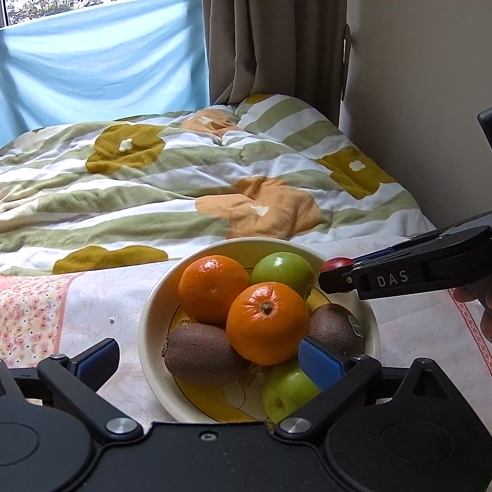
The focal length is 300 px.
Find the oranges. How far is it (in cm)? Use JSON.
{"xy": [267, 318], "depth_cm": 18.4}
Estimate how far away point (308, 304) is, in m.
0.27
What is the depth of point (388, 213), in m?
0.60
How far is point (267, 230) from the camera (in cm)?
60.7
